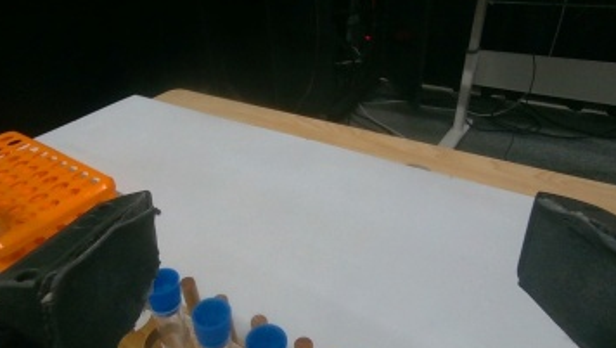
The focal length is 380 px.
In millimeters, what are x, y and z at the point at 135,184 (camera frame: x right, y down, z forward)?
(-216, 13, 465)

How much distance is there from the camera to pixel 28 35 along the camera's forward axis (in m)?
1.026

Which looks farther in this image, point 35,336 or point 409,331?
point 409,331

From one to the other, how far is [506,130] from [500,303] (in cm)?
172.2

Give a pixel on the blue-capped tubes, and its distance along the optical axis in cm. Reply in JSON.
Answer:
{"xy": [213, 324], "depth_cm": 15.3}

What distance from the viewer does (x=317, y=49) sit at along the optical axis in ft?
5.173

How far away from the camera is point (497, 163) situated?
0.497 m

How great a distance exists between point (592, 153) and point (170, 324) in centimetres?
191.4

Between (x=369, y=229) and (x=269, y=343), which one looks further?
(x=369, y=229)

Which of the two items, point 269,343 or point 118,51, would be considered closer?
point 269,343

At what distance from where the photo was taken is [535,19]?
1668 mm

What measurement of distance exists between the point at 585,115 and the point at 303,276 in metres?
2.094

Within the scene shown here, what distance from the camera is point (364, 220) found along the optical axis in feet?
1.269

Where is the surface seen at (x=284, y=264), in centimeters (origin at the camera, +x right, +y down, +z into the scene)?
(-2.1, 8.3, 34.2)

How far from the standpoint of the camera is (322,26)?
157.8cm

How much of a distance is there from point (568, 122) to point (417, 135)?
2.366 feet

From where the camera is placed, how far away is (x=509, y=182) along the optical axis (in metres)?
0.459

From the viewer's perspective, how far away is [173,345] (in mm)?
184
